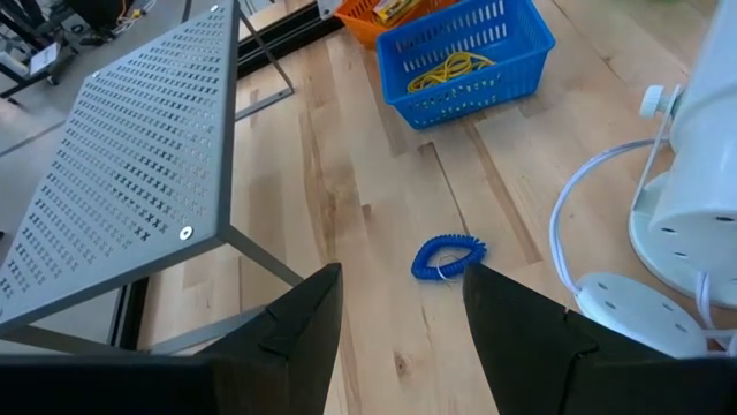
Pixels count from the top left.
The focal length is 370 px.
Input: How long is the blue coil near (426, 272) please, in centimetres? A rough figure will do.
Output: 5 centimetres
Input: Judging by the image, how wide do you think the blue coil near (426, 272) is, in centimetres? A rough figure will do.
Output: 4 centimetres
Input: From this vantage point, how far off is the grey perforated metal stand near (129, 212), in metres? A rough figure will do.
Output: 0.27 metres
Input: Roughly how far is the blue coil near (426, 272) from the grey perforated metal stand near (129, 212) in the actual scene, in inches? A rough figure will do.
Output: 9 inches
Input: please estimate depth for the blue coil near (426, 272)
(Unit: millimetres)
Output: 303 millimetres
